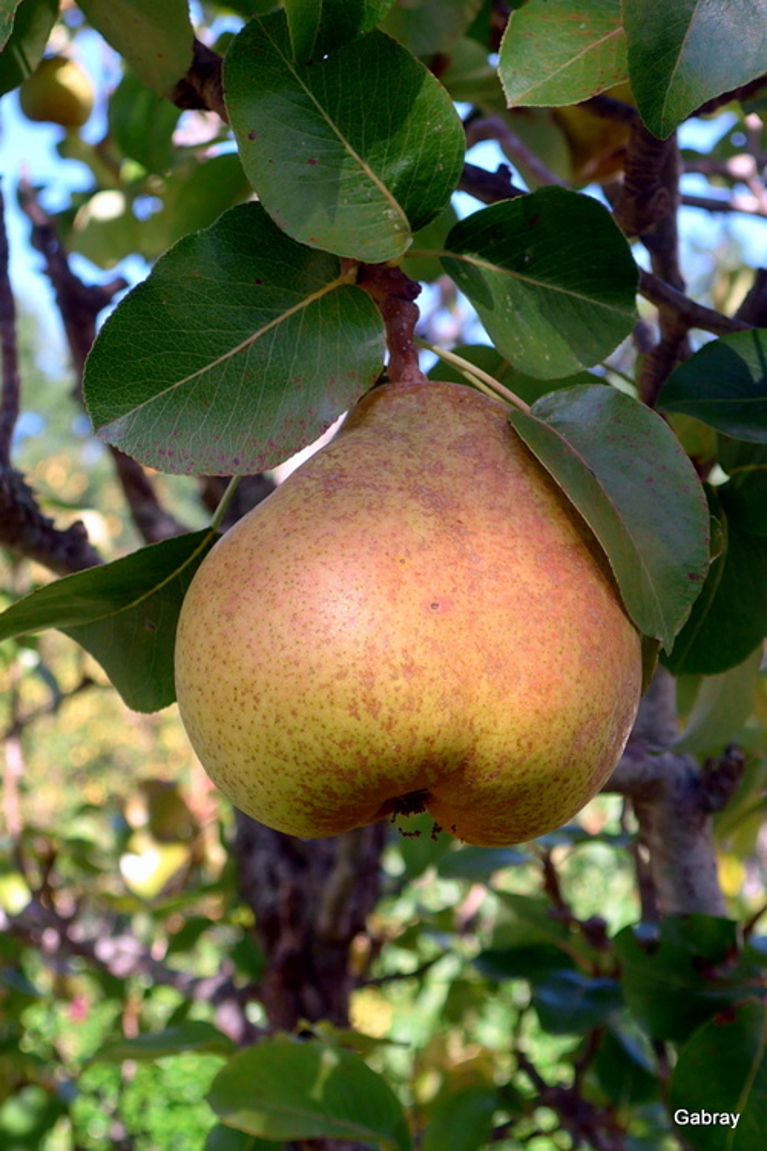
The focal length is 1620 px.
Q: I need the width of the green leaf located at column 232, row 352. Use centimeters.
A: My estimate is 4.7 cm.
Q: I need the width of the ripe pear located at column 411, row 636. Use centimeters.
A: My estimate is 8.3 cm.
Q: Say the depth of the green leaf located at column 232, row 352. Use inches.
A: 12.5 in or so.
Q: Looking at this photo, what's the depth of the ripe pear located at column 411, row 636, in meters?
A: That's 0.289 m.
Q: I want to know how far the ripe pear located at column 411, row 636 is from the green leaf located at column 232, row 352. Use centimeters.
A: 7.1 cm
